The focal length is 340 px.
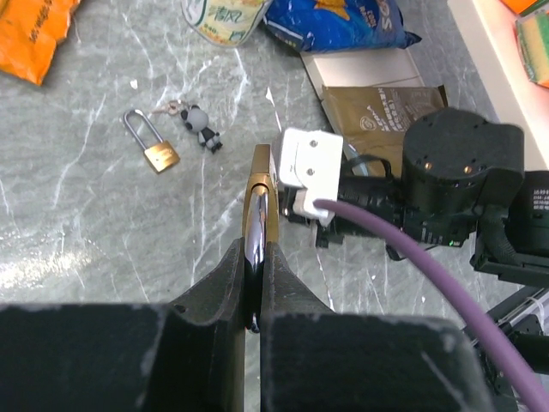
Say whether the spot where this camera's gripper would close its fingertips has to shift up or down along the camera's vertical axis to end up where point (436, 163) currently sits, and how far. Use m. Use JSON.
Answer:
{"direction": "up", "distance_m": 0.045}

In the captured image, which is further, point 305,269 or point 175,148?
point 305,269

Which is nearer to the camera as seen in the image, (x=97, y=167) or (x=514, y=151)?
(x=514, y=151)

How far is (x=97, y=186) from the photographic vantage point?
33.3 centimetres

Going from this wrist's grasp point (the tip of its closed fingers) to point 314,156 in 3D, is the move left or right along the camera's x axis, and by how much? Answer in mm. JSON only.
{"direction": "right", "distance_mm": 33}

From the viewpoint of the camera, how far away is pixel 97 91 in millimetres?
354

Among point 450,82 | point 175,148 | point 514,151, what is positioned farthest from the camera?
point 450,82

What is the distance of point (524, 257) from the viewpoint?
0.23 meters

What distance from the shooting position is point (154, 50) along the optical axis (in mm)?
397

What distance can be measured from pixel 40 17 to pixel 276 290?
392mm

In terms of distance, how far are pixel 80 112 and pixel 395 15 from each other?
49.1 cm

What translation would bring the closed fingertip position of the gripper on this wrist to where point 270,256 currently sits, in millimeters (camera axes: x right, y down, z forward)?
(5, 0, -29)

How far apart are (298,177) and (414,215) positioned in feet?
0.34

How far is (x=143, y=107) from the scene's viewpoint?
37.5cm

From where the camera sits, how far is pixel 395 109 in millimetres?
527

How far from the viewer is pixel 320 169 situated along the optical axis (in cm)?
22.6

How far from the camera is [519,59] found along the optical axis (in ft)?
1.12

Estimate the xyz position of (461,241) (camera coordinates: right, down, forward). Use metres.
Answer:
(0.147, 0.026, 0.260)

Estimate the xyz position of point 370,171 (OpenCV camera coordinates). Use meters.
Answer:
(0.127, -0.049, 0.441)

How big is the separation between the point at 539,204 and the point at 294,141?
182 mm

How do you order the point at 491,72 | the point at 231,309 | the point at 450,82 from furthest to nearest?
the point at 450,82 → the point at 491,72 → the point at 231,309

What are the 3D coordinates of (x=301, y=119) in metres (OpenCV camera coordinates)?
(0.041, -0.127, 0.484)

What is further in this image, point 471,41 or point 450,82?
point 450,82

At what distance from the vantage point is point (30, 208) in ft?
0.99

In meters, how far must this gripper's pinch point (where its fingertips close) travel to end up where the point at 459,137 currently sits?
0.15

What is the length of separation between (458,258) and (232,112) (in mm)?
460

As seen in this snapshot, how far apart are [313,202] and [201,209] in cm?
18.9
